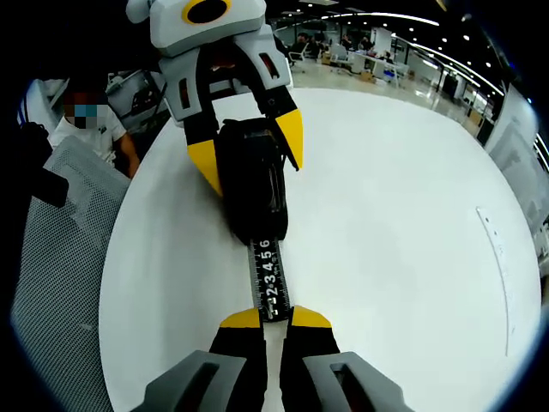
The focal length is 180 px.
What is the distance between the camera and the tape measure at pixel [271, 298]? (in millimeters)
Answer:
116
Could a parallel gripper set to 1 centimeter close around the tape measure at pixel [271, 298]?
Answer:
no
